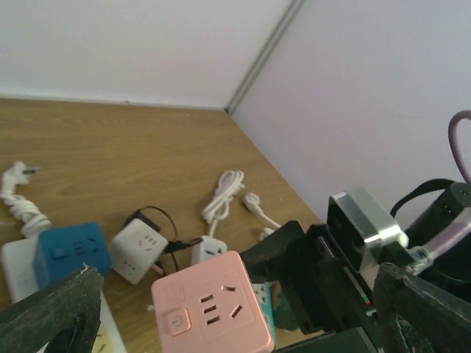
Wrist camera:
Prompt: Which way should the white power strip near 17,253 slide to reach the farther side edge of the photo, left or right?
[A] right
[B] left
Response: A

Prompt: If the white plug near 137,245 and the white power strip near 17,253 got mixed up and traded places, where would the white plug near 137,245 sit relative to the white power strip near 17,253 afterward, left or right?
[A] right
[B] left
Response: B

